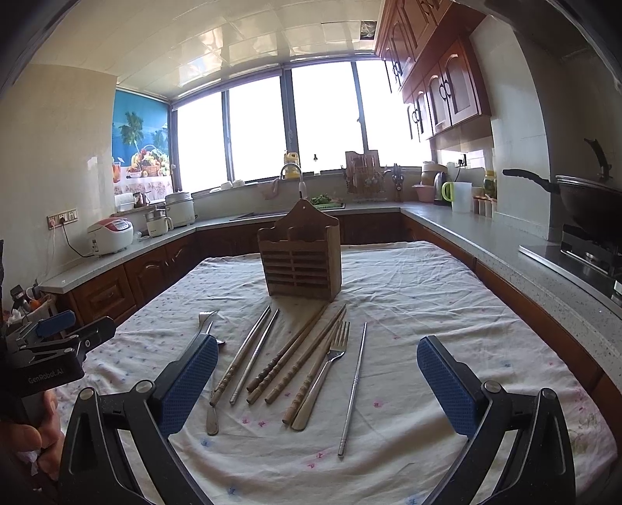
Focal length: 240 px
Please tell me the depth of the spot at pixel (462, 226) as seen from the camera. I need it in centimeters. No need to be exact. approx. 72 centimeters
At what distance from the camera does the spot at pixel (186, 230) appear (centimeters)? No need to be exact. approx. 149 centimeters
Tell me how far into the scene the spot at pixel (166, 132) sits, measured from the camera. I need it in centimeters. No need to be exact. approx. 192 centimeters
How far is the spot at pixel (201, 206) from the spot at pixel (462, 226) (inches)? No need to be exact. approx. 87 inches
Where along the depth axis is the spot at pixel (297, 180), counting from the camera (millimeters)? approx. 1902 millimeters
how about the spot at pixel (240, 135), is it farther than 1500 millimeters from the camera yes
